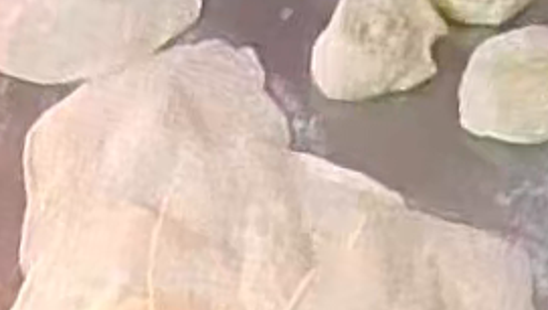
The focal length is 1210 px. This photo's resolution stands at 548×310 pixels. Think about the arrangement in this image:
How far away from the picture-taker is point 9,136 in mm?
548

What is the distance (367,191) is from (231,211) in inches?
2.28

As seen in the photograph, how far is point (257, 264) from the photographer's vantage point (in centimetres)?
49.4

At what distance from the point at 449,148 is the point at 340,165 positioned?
1.91 inches

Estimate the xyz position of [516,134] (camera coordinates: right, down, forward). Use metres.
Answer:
(0.105, -0.009, 0.520)

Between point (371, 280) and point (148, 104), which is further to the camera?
point (148, 104)

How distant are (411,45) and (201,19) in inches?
4.02

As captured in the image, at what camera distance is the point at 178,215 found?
510mm

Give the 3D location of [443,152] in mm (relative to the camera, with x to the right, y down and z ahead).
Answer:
(74, -1, 525)

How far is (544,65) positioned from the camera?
514 millimetres

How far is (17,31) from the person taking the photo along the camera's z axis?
0.574 metres

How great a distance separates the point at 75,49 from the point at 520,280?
0.229 m

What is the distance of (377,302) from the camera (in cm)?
48.3

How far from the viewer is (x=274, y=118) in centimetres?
54.0

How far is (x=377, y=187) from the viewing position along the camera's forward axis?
51.5 centimetres

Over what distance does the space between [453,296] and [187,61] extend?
0.545 ft

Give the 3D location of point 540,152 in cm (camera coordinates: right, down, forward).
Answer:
(11.6, -0.1, 51.9)

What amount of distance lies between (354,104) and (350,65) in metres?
0.018

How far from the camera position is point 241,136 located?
0.535m

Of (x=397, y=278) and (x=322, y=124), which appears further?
(x=322, y=124)

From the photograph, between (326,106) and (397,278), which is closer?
(397,278)
